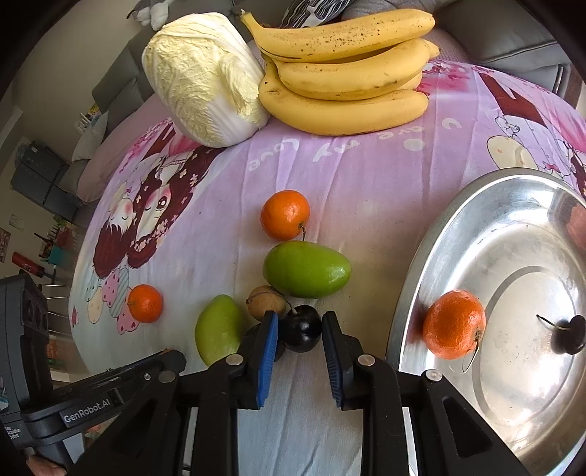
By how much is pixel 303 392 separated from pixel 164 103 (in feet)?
0.906

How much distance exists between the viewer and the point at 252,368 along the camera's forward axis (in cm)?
7.3

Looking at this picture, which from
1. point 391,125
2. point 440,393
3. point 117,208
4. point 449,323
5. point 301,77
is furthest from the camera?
point 117,208

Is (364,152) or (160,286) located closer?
(364,152)

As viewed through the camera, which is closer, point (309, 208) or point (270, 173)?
point (309, 208)

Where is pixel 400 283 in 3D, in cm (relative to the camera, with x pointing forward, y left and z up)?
(12.7, -6.3, -1.6)

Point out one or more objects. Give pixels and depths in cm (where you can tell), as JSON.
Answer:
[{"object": "brown fruit", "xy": [266, 302], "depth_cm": 14.0}, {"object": "napa cabbage", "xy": [205, 81], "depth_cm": 13.4}, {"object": "steel tray", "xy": [513, 385]}, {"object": "dark cherry", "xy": [570, 335]}]

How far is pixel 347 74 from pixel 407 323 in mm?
187

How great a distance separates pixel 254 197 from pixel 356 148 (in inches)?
3.92

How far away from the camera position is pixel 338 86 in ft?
0.473

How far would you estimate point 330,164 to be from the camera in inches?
6.92

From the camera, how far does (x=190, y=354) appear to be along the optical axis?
0.165 meters

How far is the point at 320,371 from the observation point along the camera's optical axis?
4.98 inches

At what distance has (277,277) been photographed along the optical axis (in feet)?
0.444

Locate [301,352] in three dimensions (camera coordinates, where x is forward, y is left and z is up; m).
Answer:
(0.135, -0.003, -0.060)

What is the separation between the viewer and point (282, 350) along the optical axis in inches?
5.38

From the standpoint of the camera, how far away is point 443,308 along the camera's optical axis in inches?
3.60

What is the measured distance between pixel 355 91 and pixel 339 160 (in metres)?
0.065
